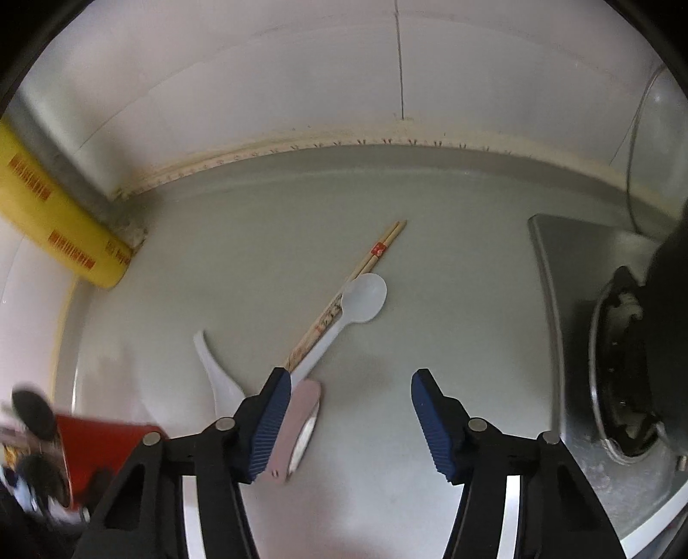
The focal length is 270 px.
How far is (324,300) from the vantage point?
0.775 ft

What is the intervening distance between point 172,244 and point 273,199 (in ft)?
0.528

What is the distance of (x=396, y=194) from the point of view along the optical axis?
27.1cm

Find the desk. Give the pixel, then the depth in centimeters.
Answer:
(452,267), 23.0 centimeters

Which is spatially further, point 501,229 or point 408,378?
point 501,229

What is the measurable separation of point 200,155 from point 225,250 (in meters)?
0.161

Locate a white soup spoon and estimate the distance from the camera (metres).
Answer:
(215, 370), 0.219 metres

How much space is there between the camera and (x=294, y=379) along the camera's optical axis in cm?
21.0

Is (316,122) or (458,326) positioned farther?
(316,122)

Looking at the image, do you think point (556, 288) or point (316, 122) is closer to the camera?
point (556, 288)

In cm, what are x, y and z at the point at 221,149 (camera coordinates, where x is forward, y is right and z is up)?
(28.1, -16.8, 20.1)

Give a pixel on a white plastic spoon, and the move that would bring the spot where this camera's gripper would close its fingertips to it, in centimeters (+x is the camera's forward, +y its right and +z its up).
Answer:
(357,301), offset (9.5, 0.7, 3.6)

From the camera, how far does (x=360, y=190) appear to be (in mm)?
280

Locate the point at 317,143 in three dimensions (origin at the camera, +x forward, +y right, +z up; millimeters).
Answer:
(260, -34, 178)

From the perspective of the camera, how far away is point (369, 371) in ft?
0.678

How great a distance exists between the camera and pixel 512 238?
23.2 centimetres

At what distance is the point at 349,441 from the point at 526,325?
182 mm

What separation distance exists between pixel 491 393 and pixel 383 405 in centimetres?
9.0

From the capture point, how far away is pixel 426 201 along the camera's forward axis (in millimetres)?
262

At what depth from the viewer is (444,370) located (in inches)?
7.79
